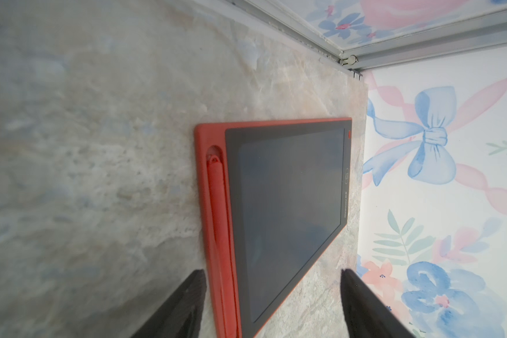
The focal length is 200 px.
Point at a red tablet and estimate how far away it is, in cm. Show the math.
Pixel: (273, 168)
Edges: (272, 121), (280, 304)
Size in pixels = √((280 − 272)² + (304 − 121)²) = 183 px
Real size ≈ 14.3 cm
Distance from the camera = focal length × real size / size in pixels = 200 × 14.3 / 183 = 15.6 cm
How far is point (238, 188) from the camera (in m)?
0.12
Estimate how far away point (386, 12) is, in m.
0.23
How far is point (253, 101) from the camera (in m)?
0.12
